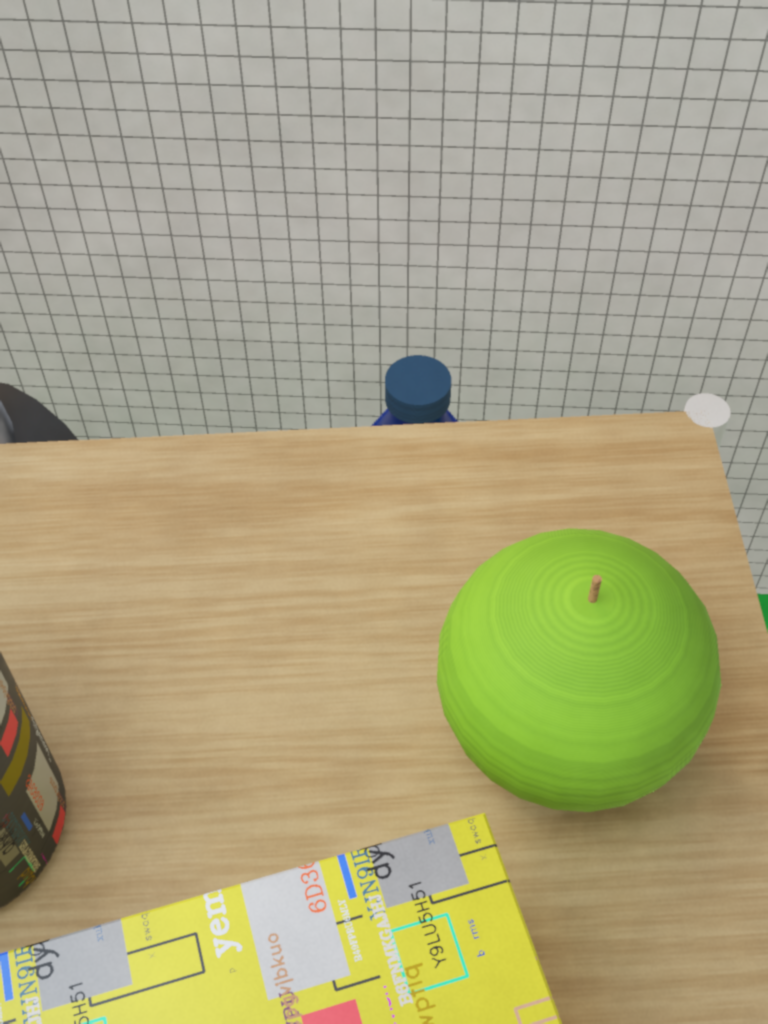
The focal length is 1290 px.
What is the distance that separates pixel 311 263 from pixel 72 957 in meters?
0.768

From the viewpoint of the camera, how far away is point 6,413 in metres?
0.604

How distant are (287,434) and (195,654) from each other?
97 millimetres

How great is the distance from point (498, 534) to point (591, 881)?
0.416 feet

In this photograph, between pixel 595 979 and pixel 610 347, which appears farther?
pixel 610 347

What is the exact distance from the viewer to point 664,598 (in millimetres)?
353

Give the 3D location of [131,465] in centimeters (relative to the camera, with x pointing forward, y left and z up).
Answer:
(47.2, 9.3, 1.7)

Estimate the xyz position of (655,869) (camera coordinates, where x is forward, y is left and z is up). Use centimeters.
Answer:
(38.2, -8.0, -10.6)

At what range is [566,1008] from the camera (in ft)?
1.176

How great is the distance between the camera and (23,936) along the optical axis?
371mm

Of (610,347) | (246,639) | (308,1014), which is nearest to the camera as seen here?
(308,1014)

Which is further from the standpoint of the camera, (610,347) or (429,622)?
(610,347)

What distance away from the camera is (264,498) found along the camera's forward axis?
1.520 ft

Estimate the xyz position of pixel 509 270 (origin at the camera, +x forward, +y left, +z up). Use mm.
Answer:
(1002, -98, 188)

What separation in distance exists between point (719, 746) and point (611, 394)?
73.4 centimetres

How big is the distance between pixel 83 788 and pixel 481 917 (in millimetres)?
149

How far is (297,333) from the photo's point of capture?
3.519ft

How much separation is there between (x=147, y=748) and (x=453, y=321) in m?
0.697

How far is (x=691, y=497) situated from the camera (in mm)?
462

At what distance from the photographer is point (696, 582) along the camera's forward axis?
1.446ft

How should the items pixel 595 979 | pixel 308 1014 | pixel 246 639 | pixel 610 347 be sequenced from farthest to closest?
pixel 610 347
pixel 246 639
pixel 595 979
pixel 308 1014

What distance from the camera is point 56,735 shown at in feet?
1.341
